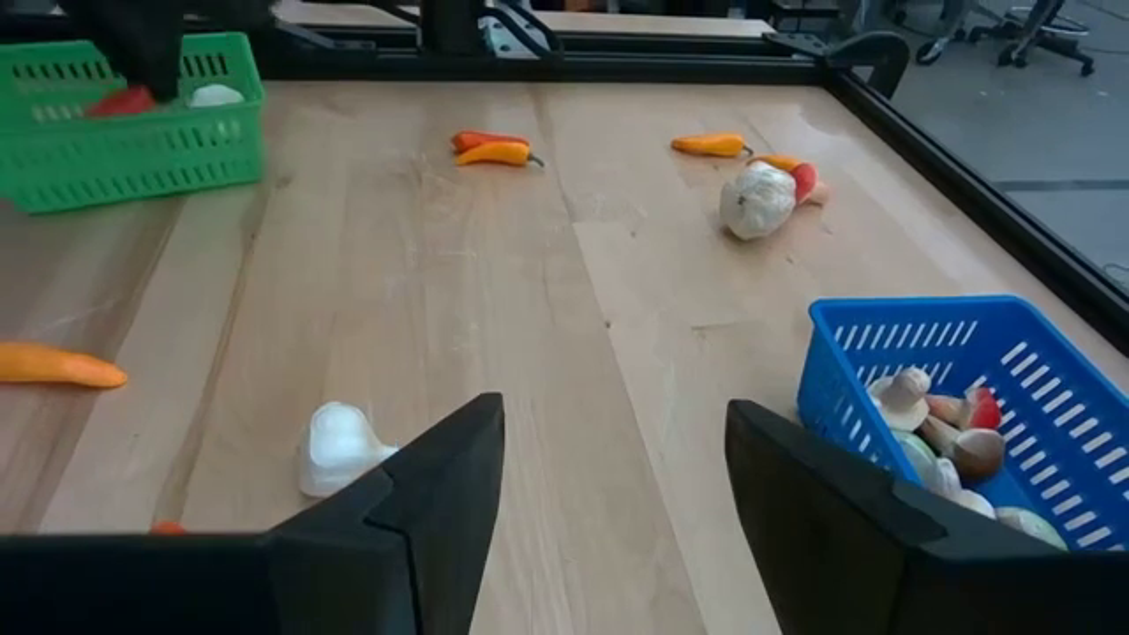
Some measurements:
Question: If the garlic bulb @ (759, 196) were knocked directly away from the orange pepper @ (507, 152), would it slide toward the left or right edge of the picture?
Answer: right

Question: Turn this picture through a half turn: is the garlic bulb then on the right or left of it?
Answer: left

